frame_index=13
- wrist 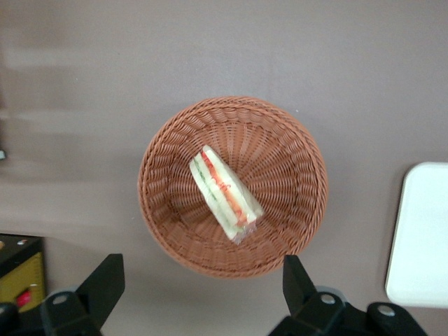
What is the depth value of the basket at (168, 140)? roughly 41.7 centimetres
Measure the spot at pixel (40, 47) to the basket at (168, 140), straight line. roughly 26.3 centimetres
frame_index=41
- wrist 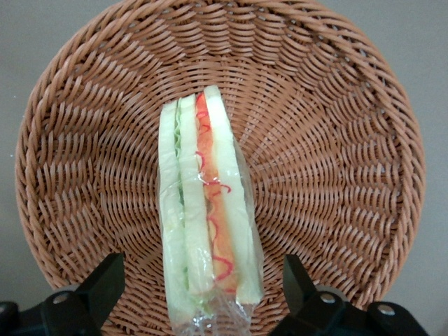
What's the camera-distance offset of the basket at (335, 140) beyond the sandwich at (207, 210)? roughly 8.5 centimetres
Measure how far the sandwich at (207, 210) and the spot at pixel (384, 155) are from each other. roughly 14.2 centimetres
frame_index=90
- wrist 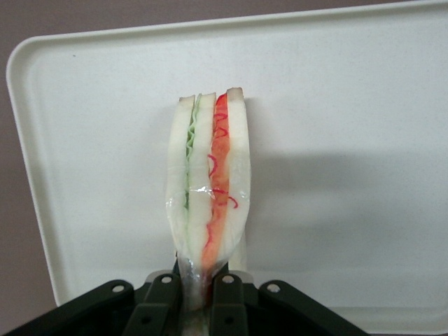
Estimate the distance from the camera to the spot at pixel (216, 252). roughly 12.9 centimetres
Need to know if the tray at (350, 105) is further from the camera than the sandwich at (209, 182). yes
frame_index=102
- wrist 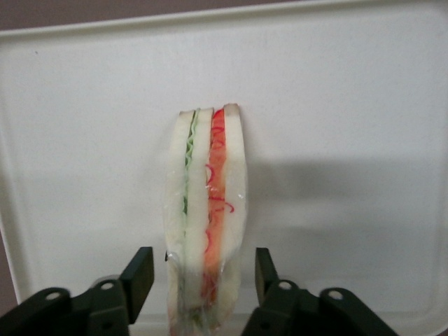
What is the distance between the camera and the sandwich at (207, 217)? roughly 15.2 centimetres
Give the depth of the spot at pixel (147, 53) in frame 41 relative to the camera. roughly 20.0 centimetres
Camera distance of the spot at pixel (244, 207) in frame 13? roughly 35.9 centimetres
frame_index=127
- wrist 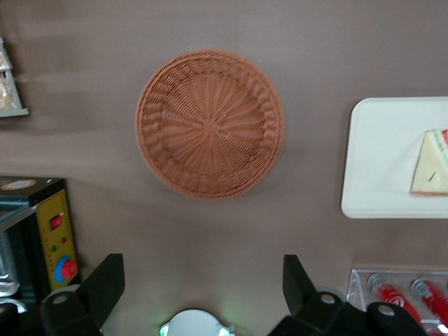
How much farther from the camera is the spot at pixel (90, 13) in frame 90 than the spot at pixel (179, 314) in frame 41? 8.5 centimetres
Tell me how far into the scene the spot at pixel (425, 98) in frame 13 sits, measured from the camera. roughly 43.4 centimetres
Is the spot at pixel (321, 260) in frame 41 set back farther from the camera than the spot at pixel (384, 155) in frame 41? yes
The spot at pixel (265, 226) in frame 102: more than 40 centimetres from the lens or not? no
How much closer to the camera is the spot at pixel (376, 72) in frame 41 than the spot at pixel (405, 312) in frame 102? 5.8 centimetres
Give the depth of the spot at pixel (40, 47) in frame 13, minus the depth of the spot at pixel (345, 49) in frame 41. 26.6 centimetres
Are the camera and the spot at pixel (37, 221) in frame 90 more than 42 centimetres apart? no
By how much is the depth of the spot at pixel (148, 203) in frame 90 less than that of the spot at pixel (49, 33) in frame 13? 18.9 centimetres
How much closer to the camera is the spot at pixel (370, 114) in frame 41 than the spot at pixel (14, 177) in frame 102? 4.0 centimetres
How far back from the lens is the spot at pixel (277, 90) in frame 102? roughly 20.6 centimetres
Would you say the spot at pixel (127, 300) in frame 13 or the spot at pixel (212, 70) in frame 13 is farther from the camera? the spot at pixel (127, 300) in frame 13
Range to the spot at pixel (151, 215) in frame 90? roughly 24.6 centimetres
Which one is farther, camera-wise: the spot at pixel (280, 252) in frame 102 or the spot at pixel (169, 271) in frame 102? the spot at pixel (280, 252) in frame 102
